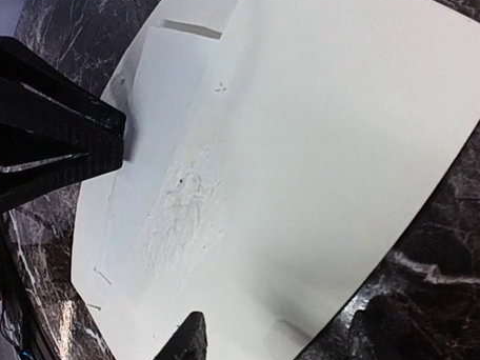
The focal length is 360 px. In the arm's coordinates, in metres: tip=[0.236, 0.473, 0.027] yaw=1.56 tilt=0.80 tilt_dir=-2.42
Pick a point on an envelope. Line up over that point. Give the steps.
Envelope: pixel (301, 96)
Going straight down, the gripper lands at: (303, 314)
Gap right in the image: about 0.000 m
Gap up in the image: about 0.069 m
Image right, in the arm's axes = (cos(yaw), sin(yaw)) = (cos(1.56), sin(1.56)) = (0.011, 1.000)
Image up, in the arm's axes = (-sin(yaw), cos(yaw)) = (-1.000, 0.011)
Move = gap right * image right + gap up * image up = 0.000 * (0.011, 1.000) + 0.069 * (-1.000, 0.011) = (-0.069, 0.001) m
New position = tip + move = (0.236, 0.473) + (-0.069, 0.001) = (0.167, 0.474) m
Length of the move = sqrt((-0.069)^2 + 0.001^2) = 0.069 m
Lined up already (within 0.02 m)? 0.069 >= 0.02, so no
